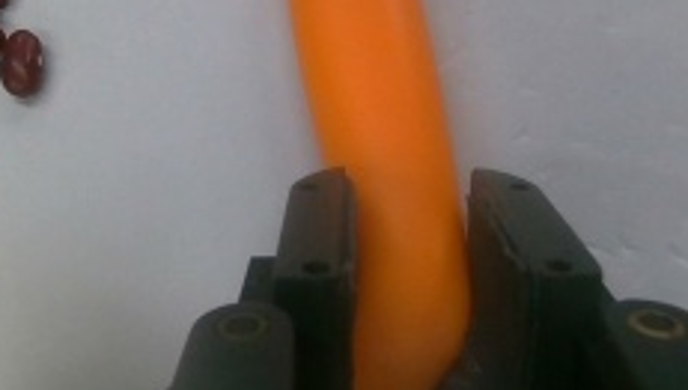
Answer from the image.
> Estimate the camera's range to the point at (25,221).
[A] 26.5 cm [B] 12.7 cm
B
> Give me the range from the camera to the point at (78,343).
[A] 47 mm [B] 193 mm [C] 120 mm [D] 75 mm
C
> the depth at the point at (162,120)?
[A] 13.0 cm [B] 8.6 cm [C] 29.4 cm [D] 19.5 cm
A
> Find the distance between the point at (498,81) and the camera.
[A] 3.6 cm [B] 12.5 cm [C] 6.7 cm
B
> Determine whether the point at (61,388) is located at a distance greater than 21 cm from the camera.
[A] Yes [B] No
B
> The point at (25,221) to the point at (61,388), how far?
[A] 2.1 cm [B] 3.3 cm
B
